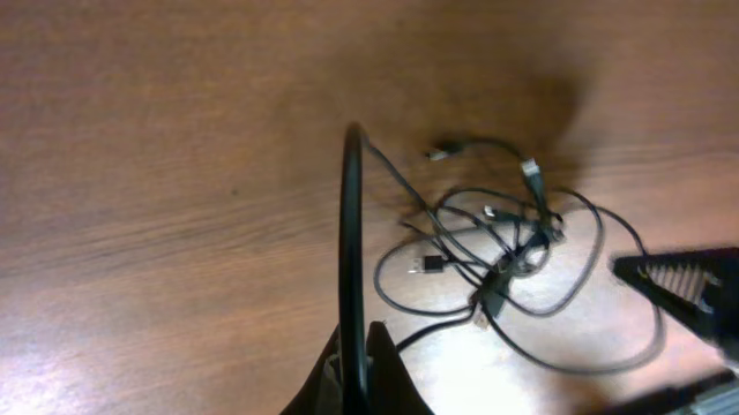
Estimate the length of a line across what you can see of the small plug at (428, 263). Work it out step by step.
Physical span ≈ 3.0 cm
Endpoints: (412, 263), (445, 263)
Apparent span = 445 − 412 = 33 px
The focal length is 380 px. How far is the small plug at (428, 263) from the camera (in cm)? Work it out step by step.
Distance = focal length × physical span / apparent span = 380 × 3.0 / 33 = 34.5 cm
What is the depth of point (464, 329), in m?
0.36
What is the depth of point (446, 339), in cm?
35.8
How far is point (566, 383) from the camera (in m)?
0.43
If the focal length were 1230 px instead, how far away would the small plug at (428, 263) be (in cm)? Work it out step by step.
Distance = focal length × physical span / apparent span = 1230 × 3.0 / 33 = 111.8 cm
